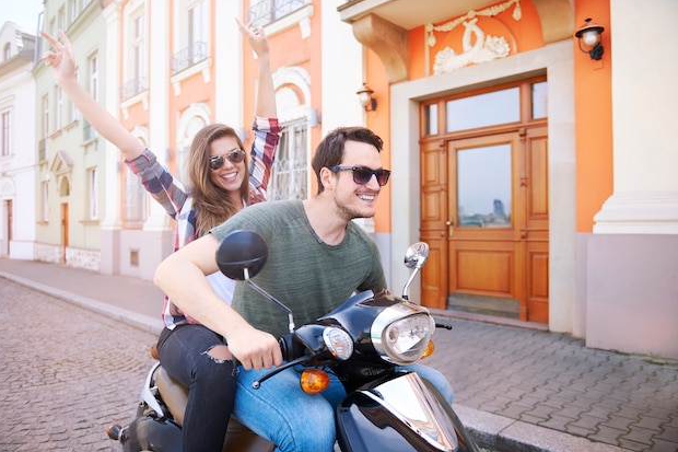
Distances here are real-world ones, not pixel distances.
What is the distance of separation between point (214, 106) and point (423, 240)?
6270mm

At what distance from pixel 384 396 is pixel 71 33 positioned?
21.9 m

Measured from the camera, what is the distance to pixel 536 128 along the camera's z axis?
6525 mm

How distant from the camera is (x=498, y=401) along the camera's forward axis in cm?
379

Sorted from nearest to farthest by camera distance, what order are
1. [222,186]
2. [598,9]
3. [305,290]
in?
[305,290], [222,186], [598,9]

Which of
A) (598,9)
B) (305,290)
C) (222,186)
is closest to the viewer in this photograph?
(305,290)

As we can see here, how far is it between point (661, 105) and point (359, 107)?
4305mm

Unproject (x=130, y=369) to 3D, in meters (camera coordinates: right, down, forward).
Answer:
(-2.08, 1.43, 5.03)

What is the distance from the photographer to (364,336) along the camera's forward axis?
1.42 m

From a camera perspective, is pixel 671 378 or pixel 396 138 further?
pixel 396 138

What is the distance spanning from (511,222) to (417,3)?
318cm

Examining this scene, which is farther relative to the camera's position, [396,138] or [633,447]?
[396,138]

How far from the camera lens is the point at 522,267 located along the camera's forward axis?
21.7 feet

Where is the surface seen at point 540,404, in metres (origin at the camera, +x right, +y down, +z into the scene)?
(1.48, 1.31, 3.70)

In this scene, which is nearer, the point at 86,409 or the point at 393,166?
the point at 86,409

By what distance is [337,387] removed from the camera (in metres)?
1.66

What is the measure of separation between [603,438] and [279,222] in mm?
2612

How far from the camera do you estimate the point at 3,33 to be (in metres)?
25.9

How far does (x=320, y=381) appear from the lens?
139 centimetres

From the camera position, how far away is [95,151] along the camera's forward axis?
56.2 ft

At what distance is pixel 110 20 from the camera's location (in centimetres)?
1598

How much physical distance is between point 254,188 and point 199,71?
985cm

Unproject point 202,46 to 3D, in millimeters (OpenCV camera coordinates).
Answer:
(-3232, -4258, 11970)
